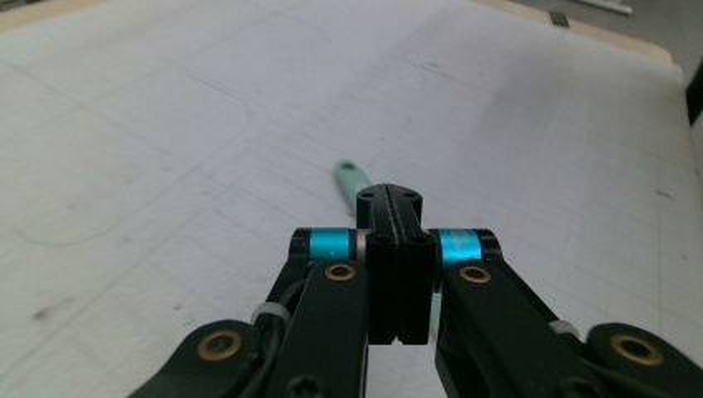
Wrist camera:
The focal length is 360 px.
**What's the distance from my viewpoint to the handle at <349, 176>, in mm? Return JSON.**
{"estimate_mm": 209}

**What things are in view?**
A black and blue gripper, a pale green handle-like object, a marked whitish work surface and a bit of grey floor are in view.

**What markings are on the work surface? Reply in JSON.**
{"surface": "work surface", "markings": ["faint lines", "dark smudges"]}

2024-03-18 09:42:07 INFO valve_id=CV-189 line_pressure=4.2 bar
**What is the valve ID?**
CV-189

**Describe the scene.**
A black robotic gripper with shiny blue parts reaches over a large whitish work surface. A pale green object with a rounded end and a small hole lies partly hidden behind the closed gripper. The surface has faint lines and smudges, and a grey floor shows beyond its edge.

